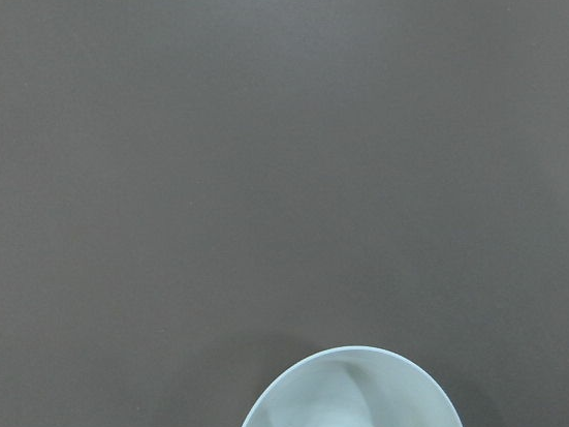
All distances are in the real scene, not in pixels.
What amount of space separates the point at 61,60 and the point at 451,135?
0.246m

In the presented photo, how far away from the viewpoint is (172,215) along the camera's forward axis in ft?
0.904

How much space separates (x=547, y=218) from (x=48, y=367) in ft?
1.039

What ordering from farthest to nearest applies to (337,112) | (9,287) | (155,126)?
1. (337,112)
2. (155,126)
3. (9,287)

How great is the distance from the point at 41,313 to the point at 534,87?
347 millimetres

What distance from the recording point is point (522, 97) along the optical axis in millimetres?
334

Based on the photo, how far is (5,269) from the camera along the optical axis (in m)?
0.255

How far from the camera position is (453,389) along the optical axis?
28.5cm

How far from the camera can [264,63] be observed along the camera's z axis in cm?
30.3

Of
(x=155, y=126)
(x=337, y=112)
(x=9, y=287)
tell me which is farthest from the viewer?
(x=337, y=112)

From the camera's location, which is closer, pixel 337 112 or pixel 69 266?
pixel 69 266

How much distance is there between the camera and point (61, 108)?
0.276 meters

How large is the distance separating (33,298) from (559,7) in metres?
0.407

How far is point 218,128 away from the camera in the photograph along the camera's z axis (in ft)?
0.951

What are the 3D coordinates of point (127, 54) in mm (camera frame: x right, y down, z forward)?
(-93, -94, 289)

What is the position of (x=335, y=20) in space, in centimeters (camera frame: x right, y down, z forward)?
(3.4, -12.9, 31.9)

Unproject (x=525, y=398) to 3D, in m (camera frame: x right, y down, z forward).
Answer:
(0.149, 0.115, 0.292)

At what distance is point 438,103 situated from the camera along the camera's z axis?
0.321 meters

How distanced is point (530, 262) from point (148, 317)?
0.793 feet

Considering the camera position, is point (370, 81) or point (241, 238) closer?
point (241, 238)

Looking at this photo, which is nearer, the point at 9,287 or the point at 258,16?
the point at 9,287

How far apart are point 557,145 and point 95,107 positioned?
30.6 centimetres

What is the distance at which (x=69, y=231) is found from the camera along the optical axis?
0.264 metres
